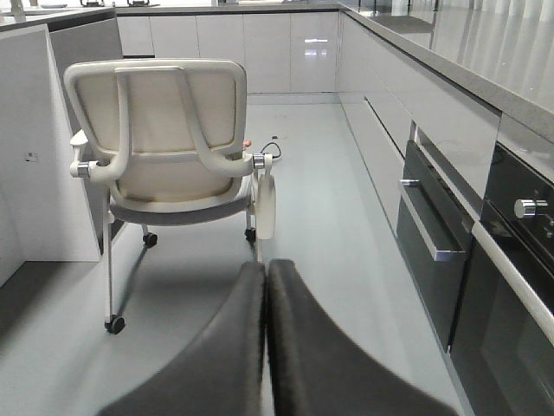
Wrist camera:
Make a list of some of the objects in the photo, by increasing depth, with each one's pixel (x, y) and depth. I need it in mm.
- black built-in oven: [502, 349]; 827 mm
- white kitchen cabinet: [462, 127]; 958 mm
- beige office chair: [164, 138]; 1079 mm
- black built-in oven: [434, 230]; 1149 mm
- white kitchen cabinet: [383, 163]; 1935 mm
- white kitchen cabinet: [357, 82]; 2614 mm
- white kitchen cabinet: [267, 36]; 3672 mm
- white kitchen cabinet: [313, 40]; 3674 mm

